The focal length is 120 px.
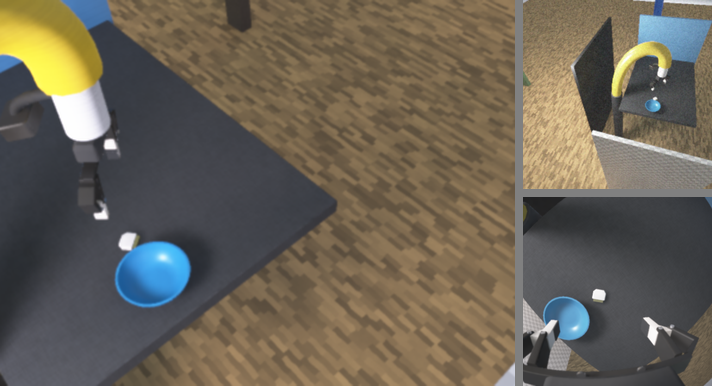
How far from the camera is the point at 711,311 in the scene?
139.8 cm

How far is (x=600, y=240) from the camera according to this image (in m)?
0.240

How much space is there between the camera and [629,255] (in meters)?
0.258

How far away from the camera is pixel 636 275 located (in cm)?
27.0

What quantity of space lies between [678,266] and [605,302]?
21.6 centimetres

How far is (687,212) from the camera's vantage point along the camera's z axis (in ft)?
0.864

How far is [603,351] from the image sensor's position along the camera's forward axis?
11.64 inches

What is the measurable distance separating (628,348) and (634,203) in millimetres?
383

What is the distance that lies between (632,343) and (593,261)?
9.31 inches

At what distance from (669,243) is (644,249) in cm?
7.9

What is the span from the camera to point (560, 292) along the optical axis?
0.245 m

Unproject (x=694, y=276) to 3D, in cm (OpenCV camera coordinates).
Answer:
(23.2, -4.2, 30.4)

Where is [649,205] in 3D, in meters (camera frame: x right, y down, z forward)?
(0.094, -0.220, 0.242)

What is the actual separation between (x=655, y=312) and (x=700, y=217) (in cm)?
35.4

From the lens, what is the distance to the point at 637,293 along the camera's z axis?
279mm

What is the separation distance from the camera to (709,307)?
4.490 feet

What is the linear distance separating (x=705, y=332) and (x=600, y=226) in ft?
6.786

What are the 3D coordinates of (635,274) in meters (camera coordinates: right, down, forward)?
(0.042, -0.039, 0.269)
